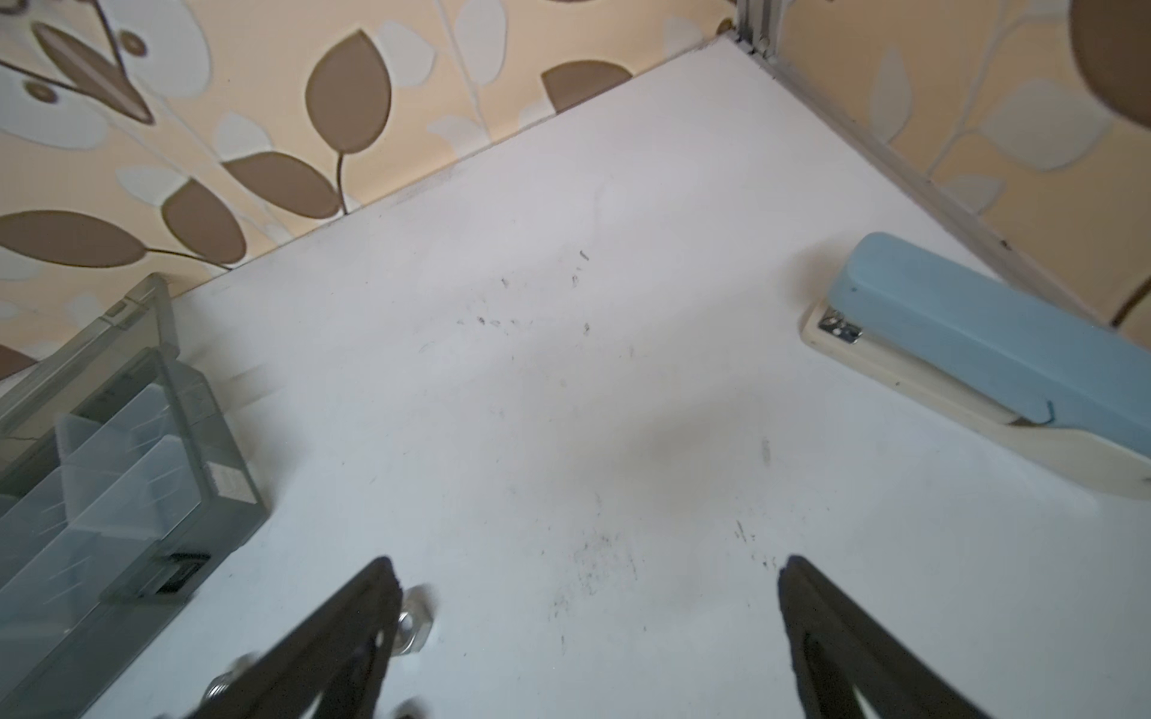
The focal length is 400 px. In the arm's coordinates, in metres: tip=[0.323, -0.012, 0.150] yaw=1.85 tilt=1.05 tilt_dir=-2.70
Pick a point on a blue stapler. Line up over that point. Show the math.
Blue stapler: pixel (985, 353)
Where the gripper would land: (659, 605)
Error right in the picture ≈ 0.159 m
Error up in the picture ≈ 0.089 m
Picture right, in the arm's axes = (cos(yaw), sin(yaw)) = (cos(1.85), sin(1.85)) = (-0.276, 0.961)
Picture up, in the arm's axes = (-sin(yaw), cos(yaw)) = (-0.961, -0.276)
Move = error right · picture right + error up · picture up = 0.159 · (-0.276, 0.961) + 0.089 · (-0.961, -0.276) = (-0.129, 0.128) m
Target = tip + move = (0.323, -0.012) + (-0.129, 0.128) = (0.194, 0.116) m
Length of the move = √((-0.129)² + 0.128²) = 0.182 m
Lined up before moving (within 0.02 m)? 0.182 ≥ 0.02, so no
